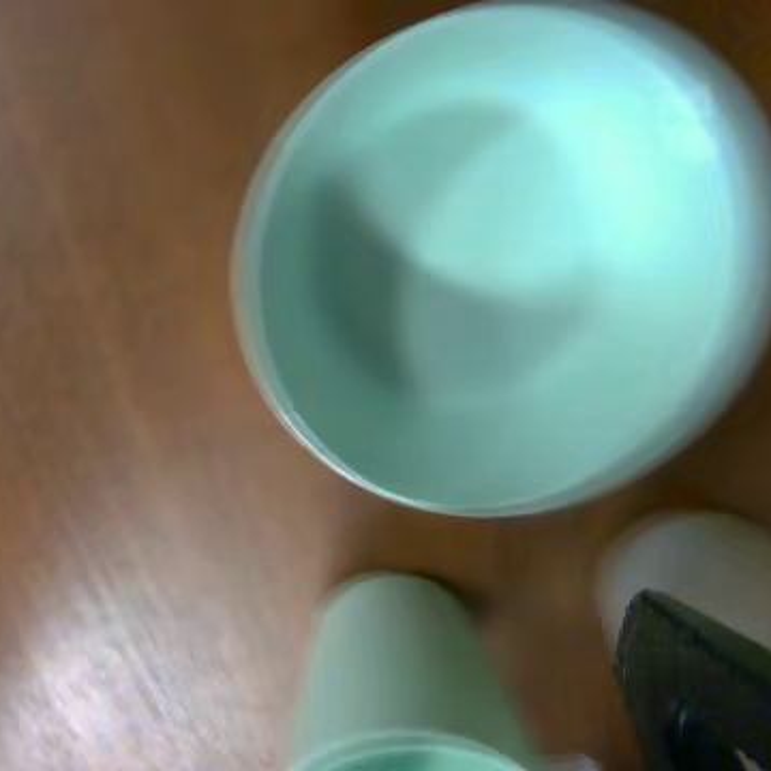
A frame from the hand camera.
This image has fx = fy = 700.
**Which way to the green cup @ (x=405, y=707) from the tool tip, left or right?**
right

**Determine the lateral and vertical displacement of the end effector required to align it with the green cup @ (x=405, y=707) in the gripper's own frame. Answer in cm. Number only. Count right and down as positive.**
(2.8, 7.6)

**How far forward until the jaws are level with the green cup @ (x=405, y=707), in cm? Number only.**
4.9

